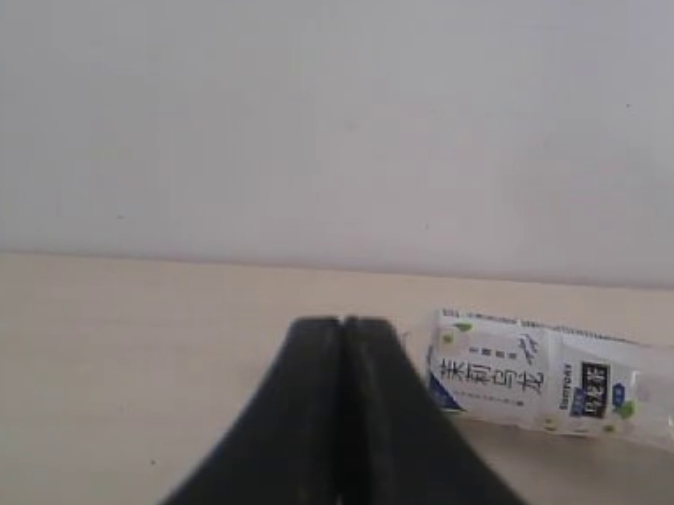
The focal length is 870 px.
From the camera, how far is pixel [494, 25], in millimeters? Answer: approximately 665 mm
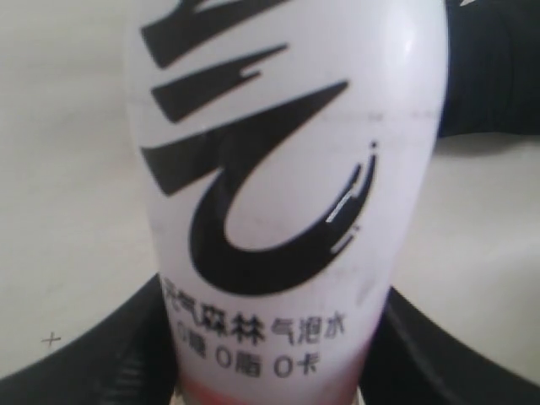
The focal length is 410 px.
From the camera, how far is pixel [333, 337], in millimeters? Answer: approximately 73 mm
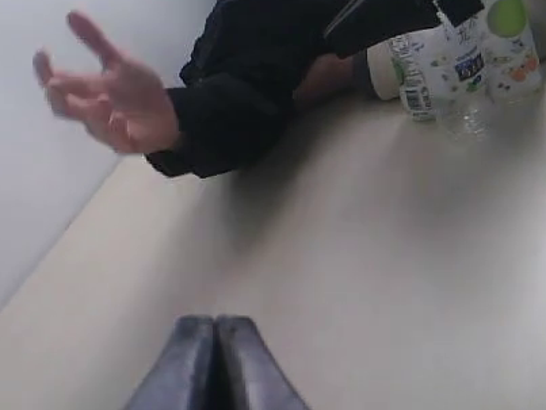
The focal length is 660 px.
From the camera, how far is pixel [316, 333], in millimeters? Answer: approximately 566 mm
